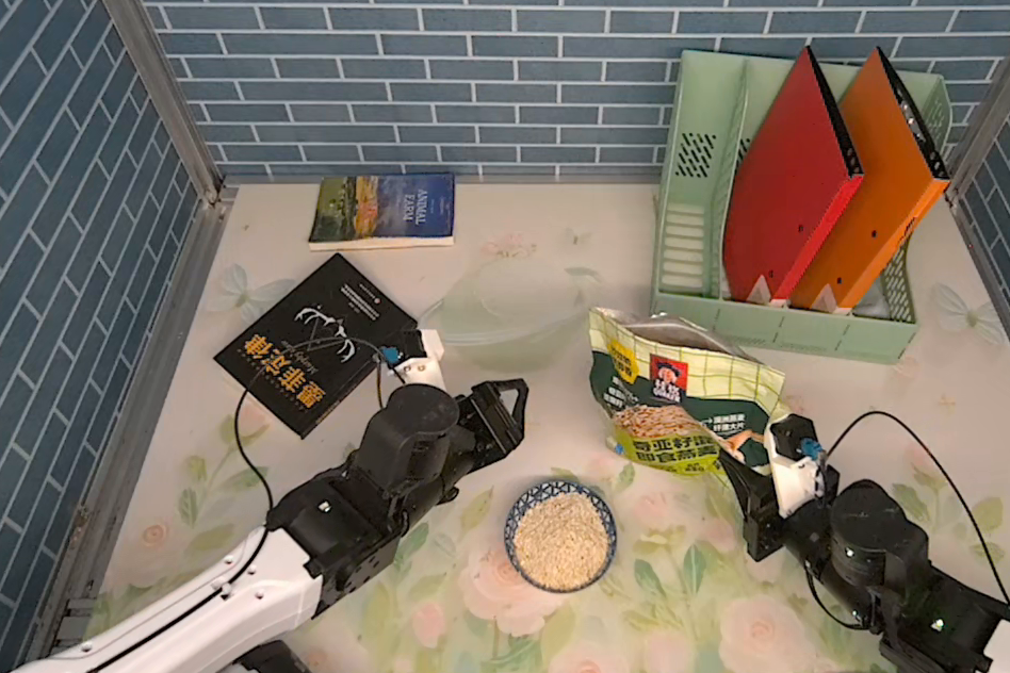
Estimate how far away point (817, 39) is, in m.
1.077
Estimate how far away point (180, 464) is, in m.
0.935
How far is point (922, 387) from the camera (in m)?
1.015
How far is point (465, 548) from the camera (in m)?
0.871
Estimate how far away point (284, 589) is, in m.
0.532
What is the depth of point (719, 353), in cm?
70.1
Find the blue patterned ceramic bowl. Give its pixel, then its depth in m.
(560, 537), 0.810 m
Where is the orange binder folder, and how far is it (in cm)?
(893, 150), 87.8 cm
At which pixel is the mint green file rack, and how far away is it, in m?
(718, 96), 1.041 m
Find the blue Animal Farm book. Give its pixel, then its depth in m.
(351, 210), 1.186 m
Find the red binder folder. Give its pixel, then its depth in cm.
(804, 154), 82.9 cm
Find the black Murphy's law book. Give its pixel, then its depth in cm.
(304, 356), 98.7 cm
